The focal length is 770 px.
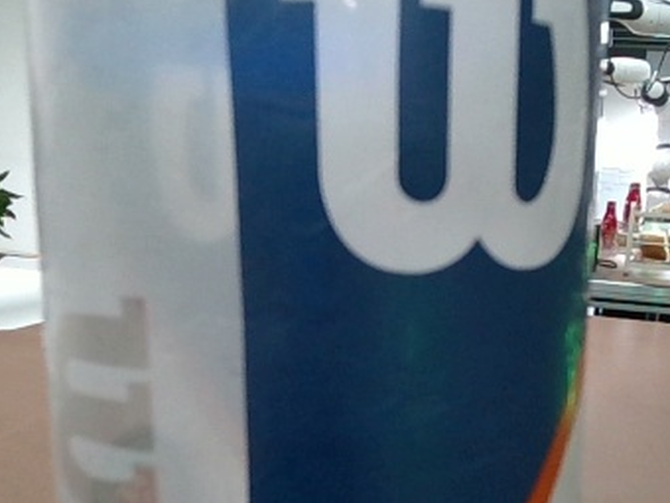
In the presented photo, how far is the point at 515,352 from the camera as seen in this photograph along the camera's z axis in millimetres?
78

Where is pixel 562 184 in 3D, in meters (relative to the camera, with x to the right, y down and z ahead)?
(0.024, -0.007, 0.080)

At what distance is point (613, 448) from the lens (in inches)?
20.87

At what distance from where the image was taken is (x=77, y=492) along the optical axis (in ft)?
0.28

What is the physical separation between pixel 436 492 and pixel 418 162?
3.3 cm

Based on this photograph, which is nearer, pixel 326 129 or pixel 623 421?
pixel 326 129

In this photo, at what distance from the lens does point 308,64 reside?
0.07 meters

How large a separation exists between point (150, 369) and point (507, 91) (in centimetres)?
4.5

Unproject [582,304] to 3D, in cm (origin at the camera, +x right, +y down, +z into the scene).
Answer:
(2.8, 0.6, 8.5)

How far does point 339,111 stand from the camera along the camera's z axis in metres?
0.07

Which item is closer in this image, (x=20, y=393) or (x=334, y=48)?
(x=334, y=48)

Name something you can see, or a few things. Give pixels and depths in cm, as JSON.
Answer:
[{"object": "can", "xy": [339, 314], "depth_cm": 7.3}]

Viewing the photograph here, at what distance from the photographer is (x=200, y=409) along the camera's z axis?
0.08m

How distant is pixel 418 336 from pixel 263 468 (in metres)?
0.02

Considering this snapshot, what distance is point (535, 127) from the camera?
0.08 meters

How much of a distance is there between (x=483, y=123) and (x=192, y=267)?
3.1 cm

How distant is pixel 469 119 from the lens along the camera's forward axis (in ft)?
0.24
